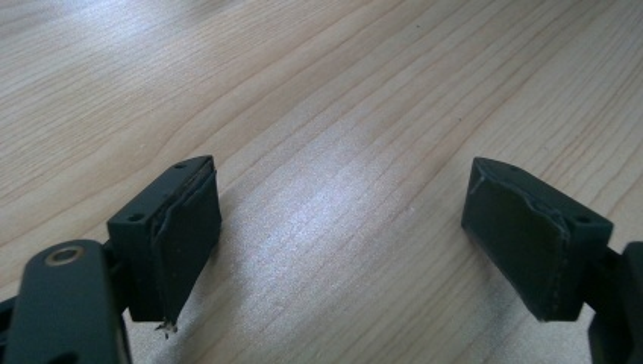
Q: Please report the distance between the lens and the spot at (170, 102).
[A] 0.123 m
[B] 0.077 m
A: A
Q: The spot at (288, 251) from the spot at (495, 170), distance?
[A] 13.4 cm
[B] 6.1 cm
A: B
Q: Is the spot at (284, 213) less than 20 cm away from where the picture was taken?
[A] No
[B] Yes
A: B
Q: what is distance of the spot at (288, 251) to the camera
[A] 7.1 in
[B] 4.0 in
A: B
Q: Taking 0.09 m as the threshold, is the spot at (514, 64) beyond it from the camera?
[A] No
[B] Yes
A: B
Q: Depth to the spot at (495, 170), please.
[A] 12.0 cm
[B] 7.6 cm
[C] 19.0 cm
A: B
